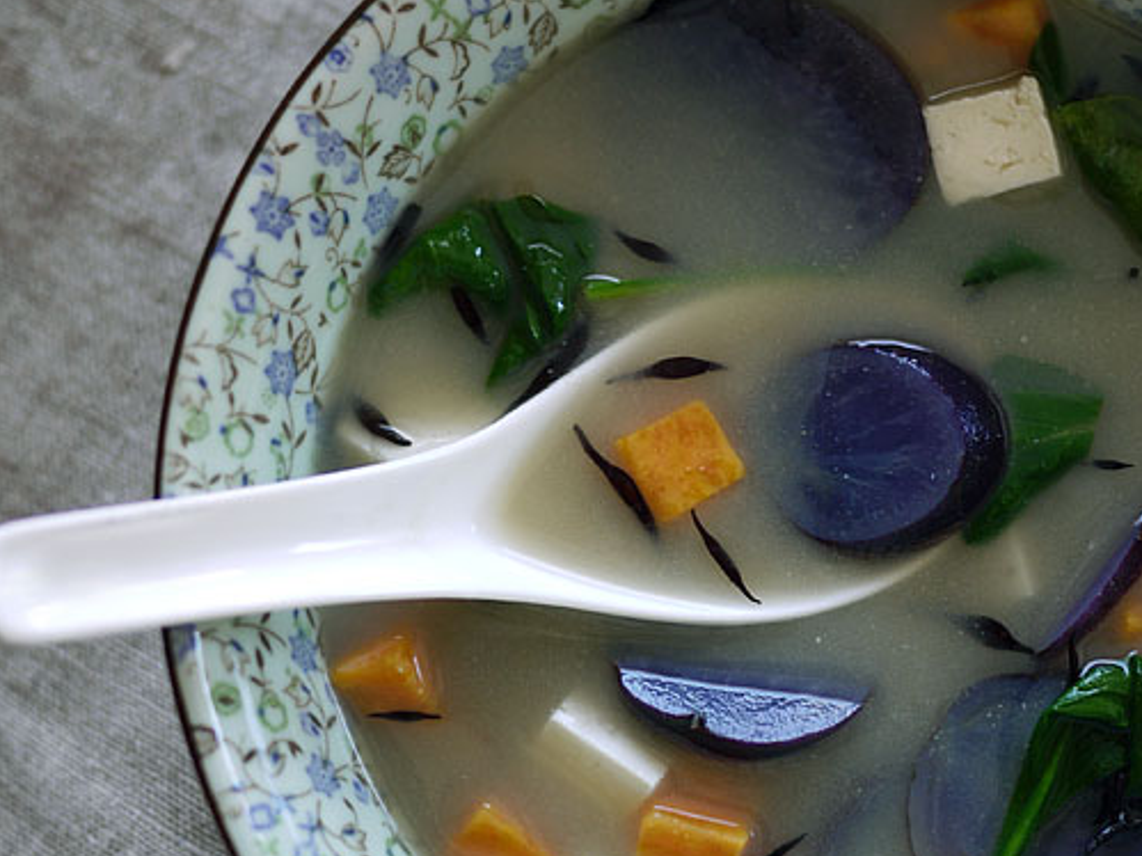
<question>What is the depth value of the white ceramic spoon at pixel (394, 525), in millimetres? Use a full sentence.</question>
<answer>Looking through the camera, the white ceramic spoon at pixel (394, 525) is about 332mm away.</answer>
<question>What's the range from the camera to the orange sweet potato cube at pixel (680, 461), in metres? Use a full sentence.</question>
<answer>Along the camera's viewing axis, the orange sweet potato cube at pixel (680, 461) is 0.348m out.</answer>
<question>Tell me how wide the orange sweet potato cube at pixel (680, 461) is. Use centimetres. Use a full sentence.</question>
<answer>From the image, the width of the orange sweet potato cube at pixel (680, 461) is estimated at 1.5cm.</answer>
